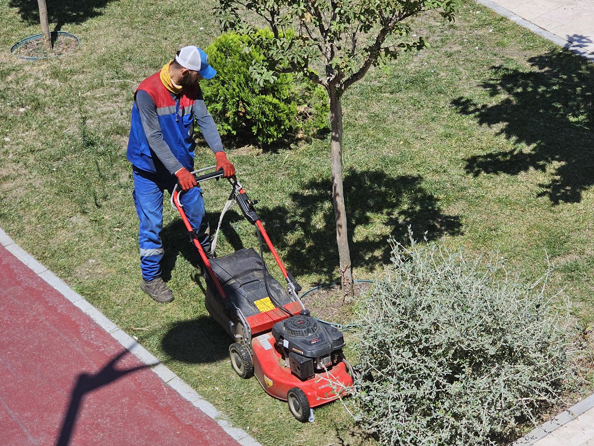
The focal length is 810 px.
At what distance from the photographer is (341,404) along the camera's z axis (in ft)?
20.0

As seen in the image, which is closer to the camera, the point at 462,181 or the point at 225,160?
the point at 225,160

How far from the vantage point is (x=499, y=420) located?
557 cm

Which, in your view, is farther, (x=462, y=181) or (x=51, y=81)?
(x=51, y=81)

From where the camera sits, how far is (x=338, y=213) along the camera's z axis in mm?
7175

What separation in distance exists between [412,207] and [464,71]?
343cm

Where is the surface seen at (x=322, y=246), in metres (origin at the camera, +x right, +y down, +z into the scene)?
(0.26, 0.24, 8.17)

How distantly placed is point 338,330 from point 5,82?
7.60 meters

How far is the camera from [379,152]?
9558 millimetres

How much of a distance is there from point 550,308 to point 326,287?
7.51 feet

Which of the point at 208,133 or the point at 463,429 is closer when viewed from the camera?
the point at 463,429

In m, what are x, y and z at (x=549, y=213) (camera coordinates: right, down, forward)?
(2.60, -0.09, 8.29)

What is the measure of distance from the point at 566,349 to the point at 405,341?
4.42ft

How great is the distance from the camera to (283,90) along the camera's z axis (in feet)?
31.5

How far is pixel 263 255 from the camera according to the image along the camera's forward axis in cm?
794

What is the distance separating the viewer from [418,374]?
5.56 metres

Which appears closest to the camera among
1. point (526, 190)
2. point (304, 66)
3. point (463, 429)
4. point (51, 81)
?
point (463, 429)

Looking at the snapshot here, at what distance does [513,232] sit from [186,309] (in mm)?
3288

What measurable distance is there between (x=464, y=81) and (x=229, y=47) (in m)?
3.32

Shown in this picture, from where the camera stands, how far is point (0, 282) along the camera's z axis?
8.03 m

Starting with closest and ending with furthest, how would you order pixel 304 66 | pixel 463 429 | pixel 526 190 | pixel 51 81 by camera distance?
pixel 463 429 → pixel 304 66 → pixel 526 190 → pixel 51 81

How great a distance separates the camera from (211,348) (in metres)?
7.07

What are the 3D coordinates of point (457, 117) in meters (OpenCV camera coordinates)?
(2.01, -1.33, 10.17)
